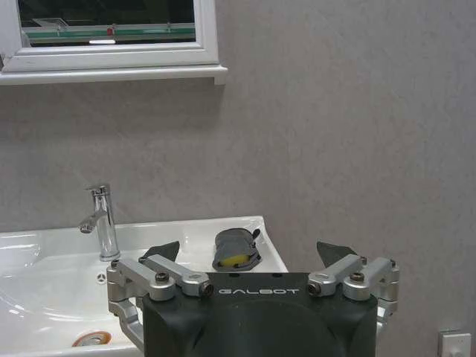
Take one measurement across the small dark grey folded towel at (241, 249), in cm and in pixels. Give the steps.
Physical size ≈ 9.7 cm
Edge pixels: (215, 249), (257, 249)
Size in the image = 257 - 215 = 42 px
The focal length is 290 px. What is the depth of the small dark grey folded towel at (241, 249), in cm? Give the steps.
Distance from the camera = focal length * physical size / size in the image = 290 * 9.7 / 42 = 67.0 cm
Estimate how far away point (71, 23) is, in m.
0.666
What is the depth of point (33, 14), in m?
0.649
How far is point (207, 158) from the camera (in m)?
0.797
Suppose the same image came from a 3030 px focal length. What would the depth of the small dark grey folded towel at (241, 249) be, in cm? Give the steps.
Distance from the camera = focal length * physical size / size in the image = 3030 * 9.7 / 42 = 699.8 cm
